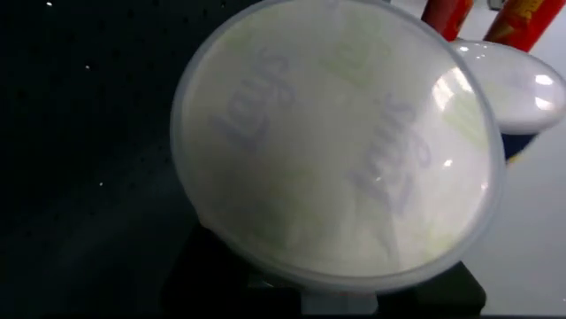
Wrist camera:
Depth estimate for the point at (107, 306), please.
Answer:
27.1 cm.
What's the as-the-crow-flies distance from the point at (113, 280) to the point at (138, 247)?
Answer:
3.7 cm.
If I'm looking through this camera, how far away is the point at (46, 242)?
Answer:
28.4 cm.
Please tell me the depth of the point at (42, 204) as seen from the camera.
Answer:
27.0 cm.
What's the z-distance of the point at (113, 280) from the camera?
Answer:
28.4 cm.
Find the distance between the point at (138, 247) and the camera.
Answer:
30.4 cm.
